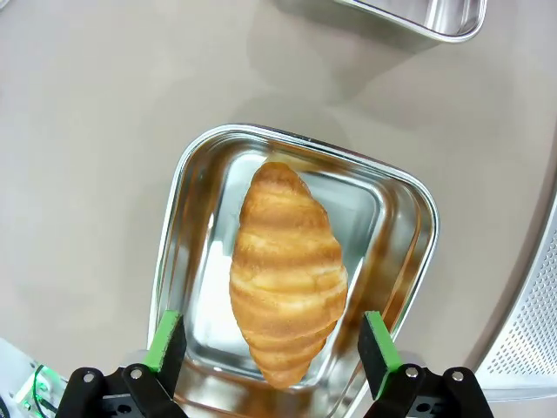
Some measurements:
If you covered the half of the photo that doesn't show the part of the perforated tray at pixel 517,369, which half would stay visible, right or left?
Options: right | left
=> right
If the photo were flipped horizontally, which side would the perforated tray at pixel 517,369 be on, right or left?
Options: right | left
=> left
